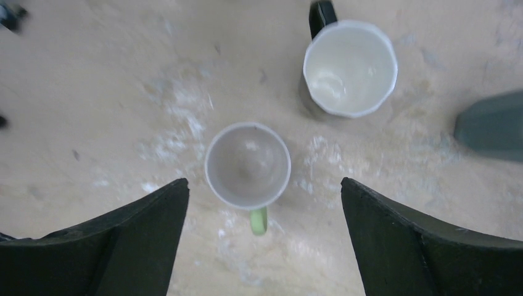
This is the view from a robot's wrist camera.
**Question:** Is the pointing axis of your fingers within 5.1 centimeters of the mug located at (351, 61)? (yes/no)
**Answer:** no

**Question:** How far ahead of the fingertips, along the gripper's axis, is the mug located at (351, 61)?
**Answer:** 17.2 centimeters

